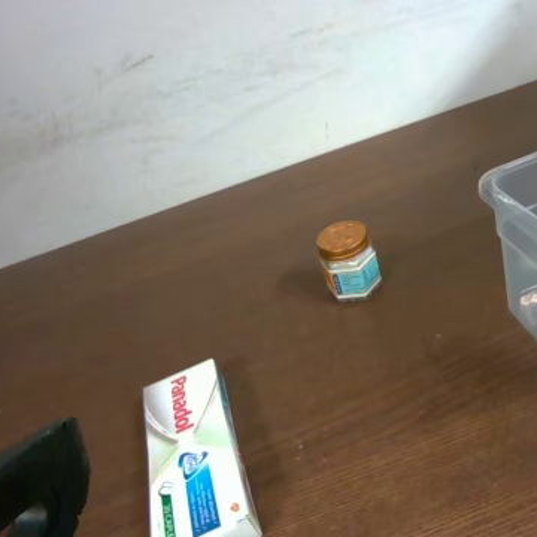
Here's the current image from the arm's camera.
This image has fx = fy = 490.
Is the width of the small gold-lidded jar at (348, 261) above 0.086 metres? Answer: nope
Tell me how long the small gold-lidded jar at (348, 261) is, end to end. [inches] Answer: 2.4 inches
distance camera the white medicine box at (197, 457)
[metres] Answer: 0.266 metres
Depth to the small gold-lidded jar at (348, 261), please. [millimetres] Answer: 362 millimetres
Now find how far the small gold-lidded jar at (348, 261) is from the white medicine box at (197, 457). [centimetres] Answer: 16.9 centimetres
